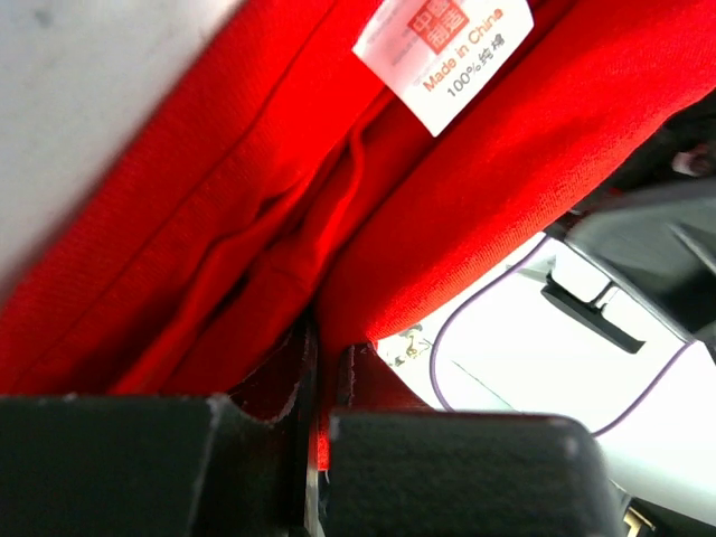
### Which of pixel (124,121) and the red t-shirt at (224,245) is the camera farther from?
The red t-shirt at (224,245)

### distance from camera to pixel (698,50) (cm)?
Around 9.5 centimetres

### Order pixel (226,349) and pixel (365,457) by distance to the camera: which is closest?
Pixel (365,457)

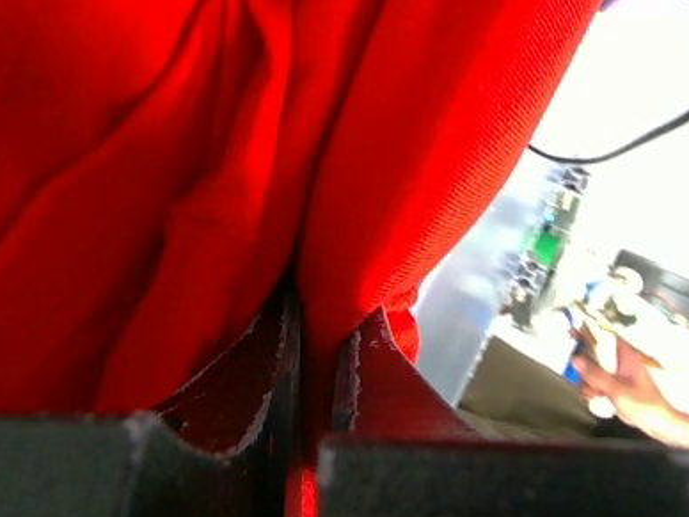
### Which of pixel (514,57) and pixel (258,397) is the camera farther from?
Pixel (514,57)

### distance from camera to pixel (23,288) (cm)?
Around 10.3 centimetres

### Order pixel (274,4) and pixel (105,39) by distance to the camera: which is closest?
Pixel (105,39)

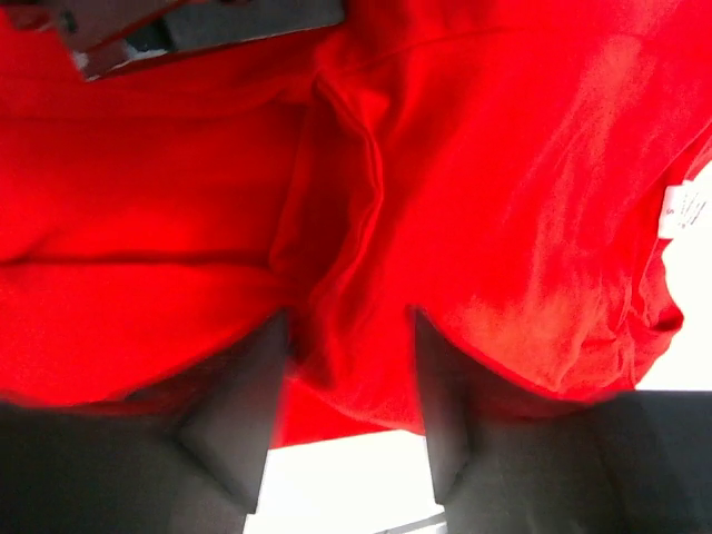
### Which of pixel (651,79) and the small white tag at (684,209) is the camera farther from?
The small white tag at (684,209)

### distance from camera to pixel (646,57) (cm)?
Around 17.8 centimetres

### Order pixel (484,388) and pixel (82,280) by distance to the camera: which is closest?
Pixel (484,388)

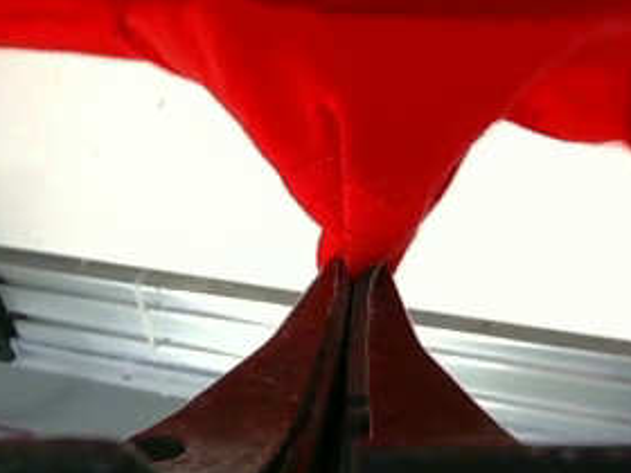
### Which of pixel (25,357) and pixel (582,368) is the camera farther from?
Pixel (25,357)

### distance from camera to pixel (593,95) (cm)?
Around 32.0 centimetres

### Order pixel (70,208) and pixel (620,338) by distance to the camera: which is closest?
Pixel (620,338)

